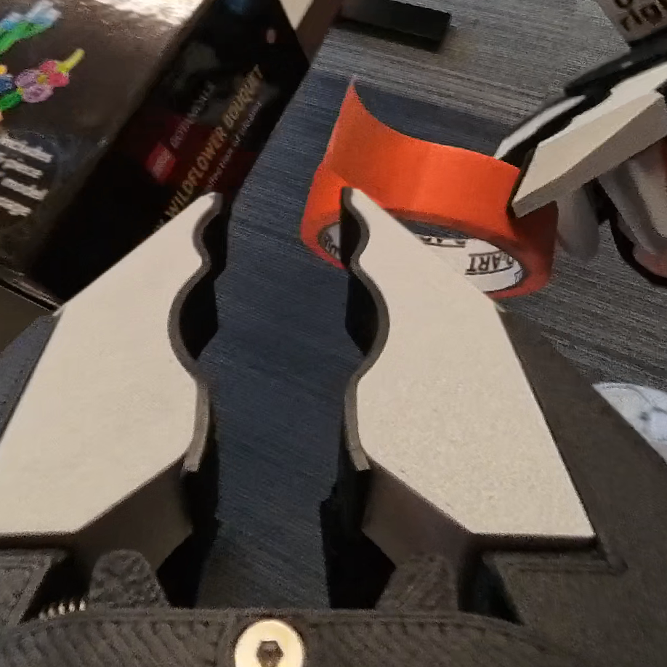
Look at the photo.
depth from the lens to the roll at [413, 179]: 18.9 centimeters
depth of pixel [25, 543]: 6.5 centimeters
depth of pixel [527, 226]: 19.8 centimeters
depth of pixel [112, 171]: 16.1 centimeters
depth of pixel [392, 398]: 8.2 centimeters
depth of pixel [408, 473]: 7.4 centimeters
